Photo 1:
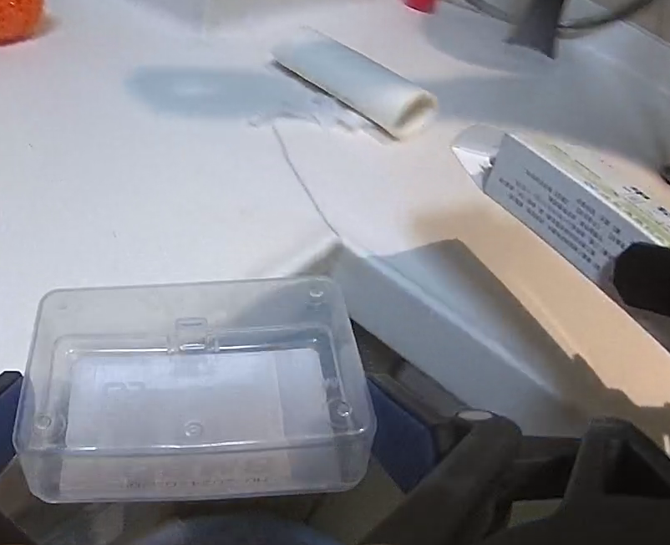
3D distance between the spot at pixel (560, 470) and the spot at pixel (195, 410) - 0.078 meters
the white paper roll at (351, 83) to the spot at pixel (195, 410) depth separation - 0.251 meters
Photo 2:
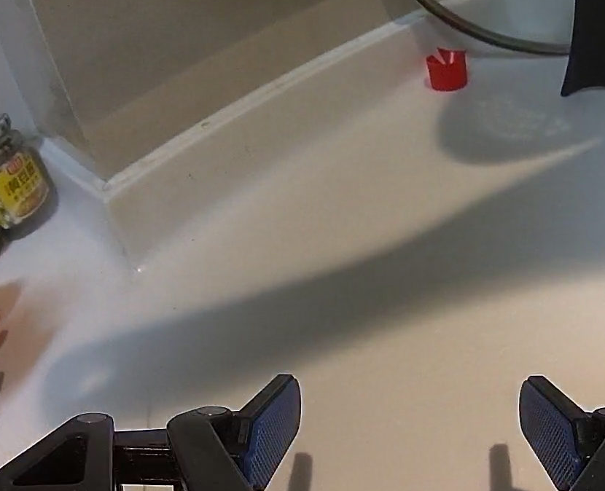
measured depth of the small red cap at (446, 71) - 0.438 meters
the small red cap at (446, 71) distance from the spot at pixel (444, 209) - 0.180 meters
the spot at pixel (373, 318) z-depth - 0.265 meters
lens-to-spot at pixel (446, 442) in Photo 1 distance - 0.108 meters
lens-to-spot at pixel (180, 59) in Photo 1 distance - 0.401 meters
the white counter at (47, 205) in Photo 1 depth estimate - 0.262 meters
